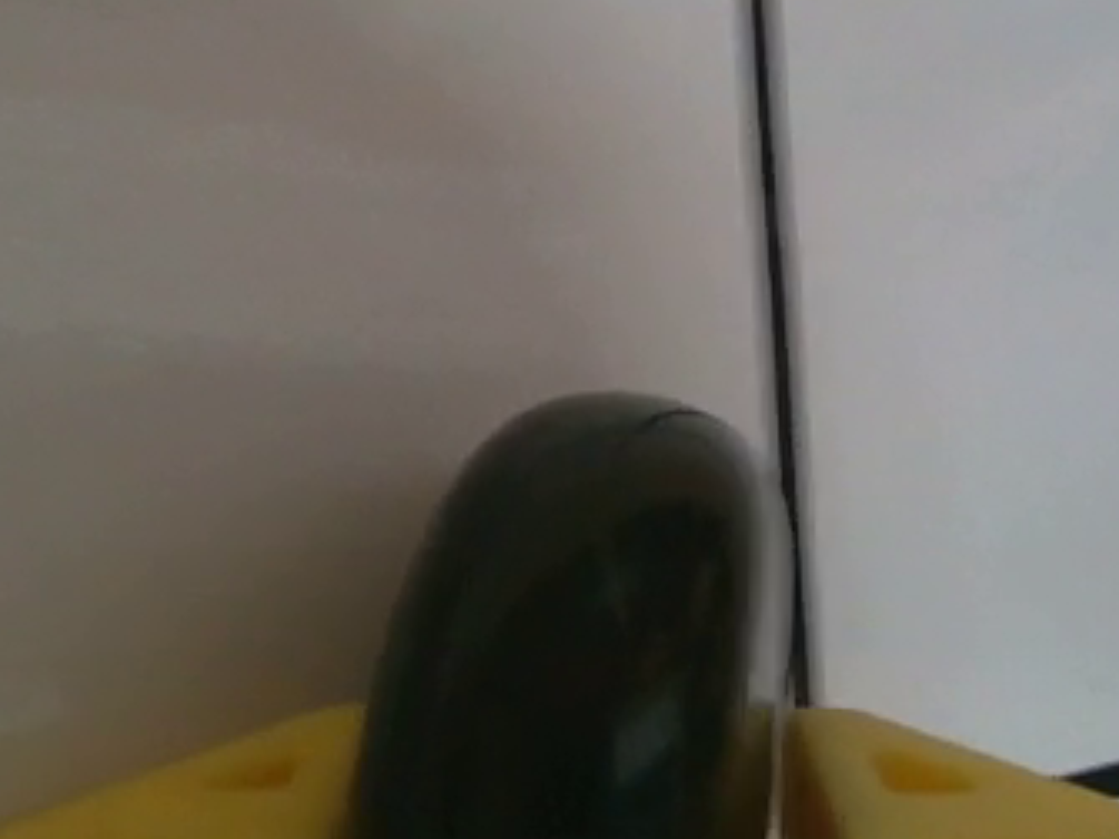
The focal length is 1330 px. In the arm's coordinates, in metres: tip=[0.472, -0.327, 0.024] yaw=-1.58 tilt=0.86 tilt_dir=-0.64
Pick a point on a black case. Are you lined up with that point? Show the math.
Black case: at (576, 549)
Where the gripper would land if lowered straight down: (587, 769)
Offset right in the image: about -0.010 m
Offset up in the image: about 0.015 m
Image right, in the arm's axes = (cos(yaw), sin(yaw)) = (cos(-1.58), sin(-1.58)) = (-0.009, -1.000)
Image up, in the arm's axes = (-sin(yaw), cos(yaw)) = (1.000, -0.009)
Move = offset right * image right + offset up * image up = -0.010 * (-0.009, -1.000) + 0.015 * (1.000, -0.009) = (0.015, 0.010) m
Target = tip + move = (0.472, -0.327) + (0.015, 0.010) = (0.487, -0.317) m
Length of the move = sqrt(0.015^2 + 0.010^2) = 0.018 m
Lined up (within 0.02 m)? 0.018 < 0.02, so yes
